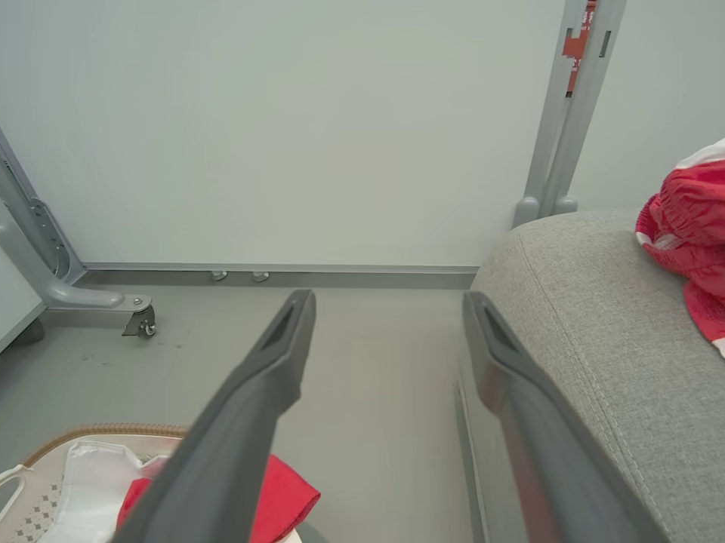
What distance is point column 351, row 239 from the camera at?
750 millimeters
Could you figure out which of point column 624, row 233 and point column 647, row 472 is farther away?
Point column 624, row 233
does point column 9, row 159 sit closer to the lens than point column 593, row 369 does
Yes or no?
No
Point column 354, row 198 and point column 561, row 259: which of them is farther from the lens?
Point column 354, row 198
